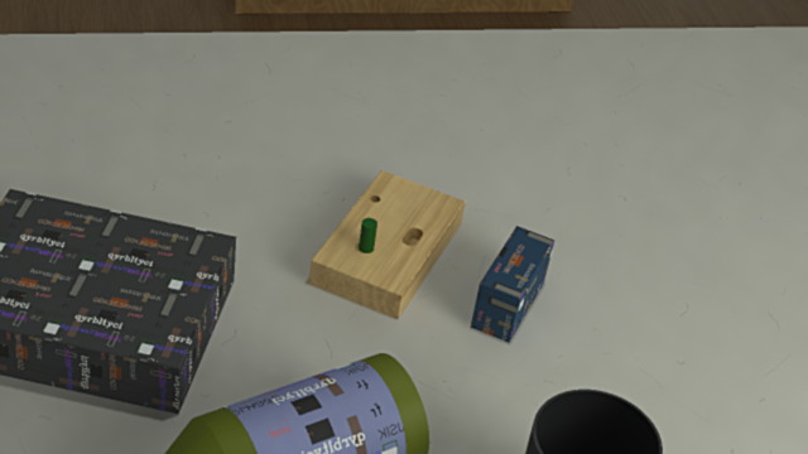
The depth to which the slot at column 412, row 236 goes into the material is 10 mm.
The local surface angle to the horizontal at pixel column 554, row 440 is 88 deg.
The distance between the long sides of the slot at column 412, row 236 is 10 mm.
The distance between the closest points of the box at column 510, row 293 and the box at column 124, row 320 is 153 mm.
